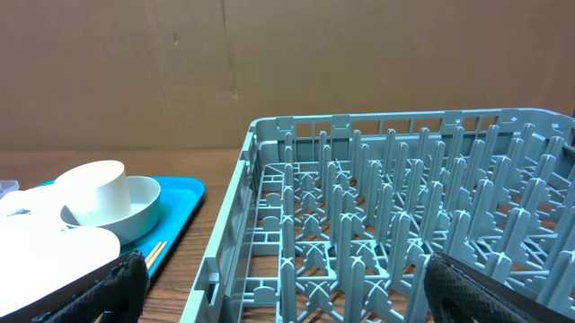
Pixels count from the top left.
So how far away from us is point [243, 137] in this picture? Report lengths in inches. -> 25.3 in.
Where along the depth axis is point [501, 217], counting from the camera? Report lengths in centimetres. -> 37.3 cm.
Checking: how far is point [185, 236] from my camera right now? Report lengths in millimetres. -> 389 mm.
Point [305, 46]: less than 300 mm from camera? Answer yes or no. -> No.
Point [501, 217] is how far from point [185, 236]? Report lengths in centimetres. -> 41.4 cm.
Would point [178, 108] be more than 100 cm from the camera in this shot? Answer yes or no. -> No.
